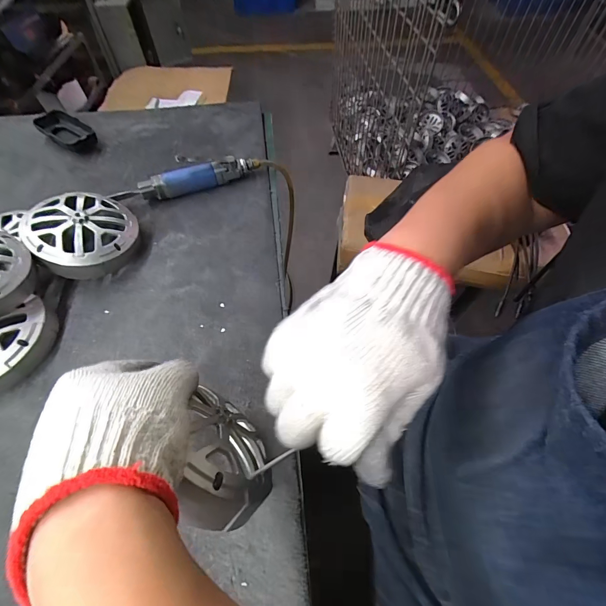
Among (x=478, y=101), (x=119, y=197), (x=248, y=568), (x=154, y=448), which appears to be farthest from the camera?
(x=478, y=101)

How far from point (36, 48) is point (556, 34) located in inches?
85.13

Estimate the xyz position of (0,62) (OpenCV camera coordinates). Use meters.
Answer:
(-1.004, -0.797, 1.097)

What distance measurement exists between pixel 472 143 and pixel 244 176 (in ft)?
4.418

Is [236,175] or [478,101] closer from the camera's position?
[236,175]

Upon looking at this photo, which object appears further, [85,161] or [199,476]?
[85,161]

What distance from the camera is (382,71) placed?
0.919m

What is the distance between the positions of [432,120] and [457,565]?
1.674 metres

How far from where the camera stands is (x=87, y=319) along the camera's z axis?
1.239ft

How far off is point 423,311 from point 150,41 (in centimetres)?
219.0

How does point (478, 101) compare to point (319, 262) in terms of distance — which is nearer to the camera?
point (319, 262)

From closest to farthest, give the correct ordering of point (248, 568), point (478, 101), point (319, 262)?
1. point (248, 568)
2. point (319, 262)
3. point (478, 101)

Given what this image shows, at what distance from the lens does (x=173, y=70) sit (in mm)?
1455

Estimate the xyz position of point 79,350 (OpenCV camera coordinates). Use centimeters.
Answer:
(-24.2, 5.2, 35.8)

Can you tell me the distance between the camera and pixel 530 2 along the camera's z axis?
4.816 ft

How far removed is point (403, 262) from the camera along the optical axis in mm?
216

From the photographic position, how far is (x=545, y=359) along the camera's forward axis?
0.705 ft

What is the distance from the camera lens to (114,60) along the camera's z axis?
5.097 ft

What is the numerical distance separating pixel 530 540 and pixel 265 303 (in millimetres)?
300

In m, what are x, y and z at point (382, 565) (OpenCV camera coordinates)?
(0.083, 0.274, 0.343)

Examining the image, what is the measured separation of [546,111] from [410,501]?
37.2 centimetres

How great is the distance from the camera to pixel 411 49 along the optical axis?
75.8cm

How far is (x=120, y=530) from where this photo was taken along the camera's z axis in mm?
129
